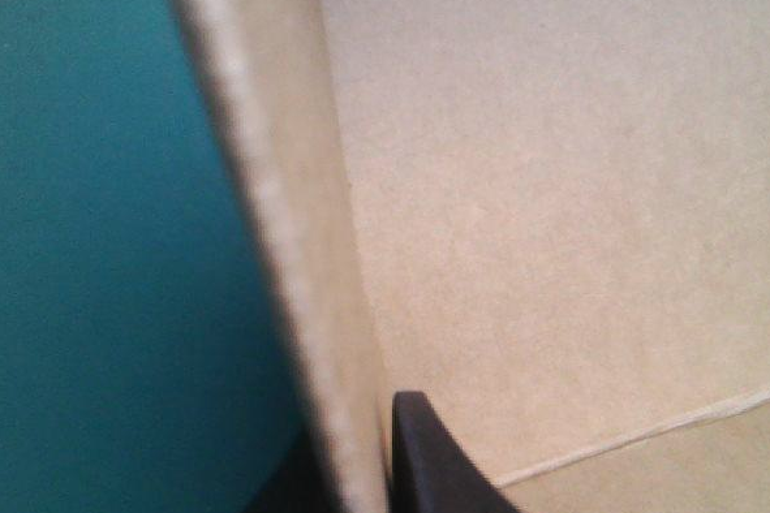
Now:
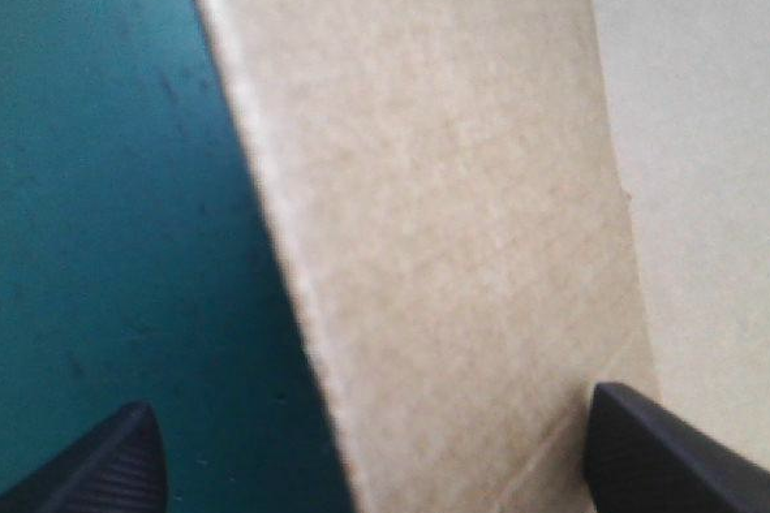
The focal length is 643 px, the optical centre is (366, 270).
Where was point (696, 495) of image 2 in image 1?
on the gripper
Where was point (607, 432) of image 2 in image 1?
on the gripper
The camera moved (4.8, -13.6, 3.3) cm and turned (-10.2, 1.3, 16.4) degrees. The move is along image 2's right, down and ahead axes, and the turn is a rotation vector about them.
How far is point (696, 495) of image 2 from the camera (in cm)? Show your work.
Same point in image 1: it moves with the camera, so can't triangulate
Depth by eye ≈ 8.4 cm
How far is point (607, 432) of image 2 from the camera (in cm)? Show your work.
Same point in image 1: it moves with the camera, so can't triangulate
Depth by eye ≈ 11.0 cm
